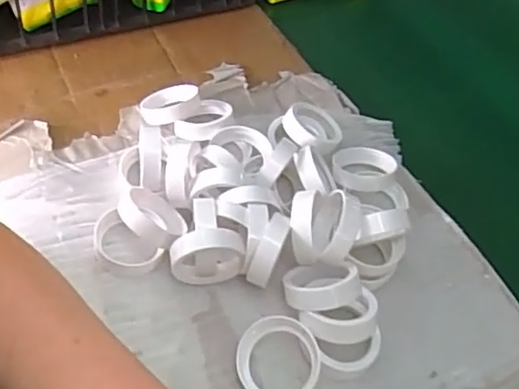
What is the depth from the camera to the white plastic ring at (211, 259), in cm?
41.2
